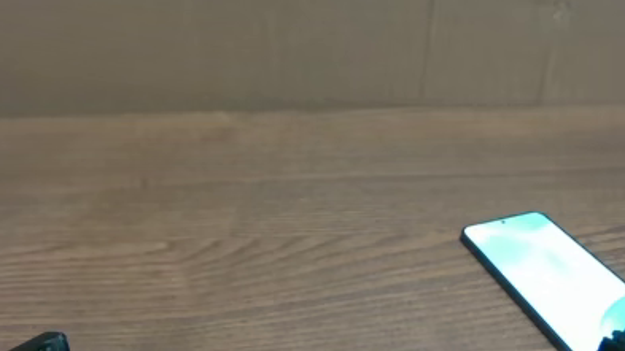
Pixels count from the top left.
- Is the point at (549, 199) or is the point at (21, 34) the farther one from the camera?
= point at (21, 34)
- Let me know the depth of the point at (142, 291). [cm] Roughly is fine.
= 35
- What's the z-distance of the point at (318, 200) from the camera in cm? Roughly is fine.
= 45
